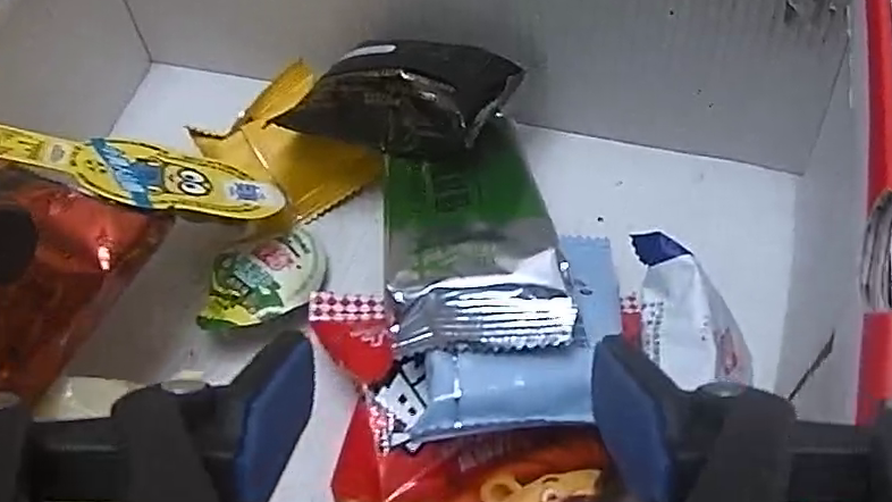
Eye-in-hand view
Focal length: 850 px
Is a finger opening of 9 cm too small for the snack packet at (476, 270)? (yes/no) no
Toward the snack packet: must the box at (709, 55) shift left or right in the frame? left
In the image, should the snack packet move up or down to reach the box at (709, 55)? up
